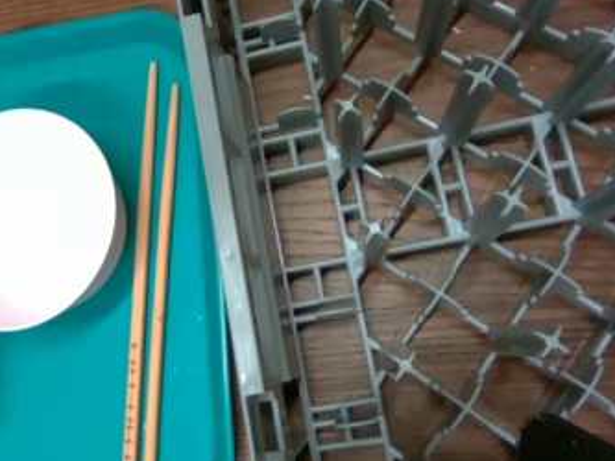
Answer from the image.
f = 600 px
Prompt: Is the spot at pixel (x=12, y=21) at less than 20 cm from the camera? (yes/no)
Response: No

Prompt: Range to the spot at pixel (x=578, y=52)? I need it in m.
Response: 0.32 m

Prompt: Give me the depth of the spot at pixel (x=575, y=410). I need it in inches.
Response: 12 in

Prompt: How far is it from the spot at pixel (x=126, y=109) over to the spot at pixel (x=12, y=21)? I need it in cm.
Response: 11 cm

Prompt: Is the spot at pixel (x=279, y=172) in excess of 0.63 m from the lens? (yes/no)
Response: No

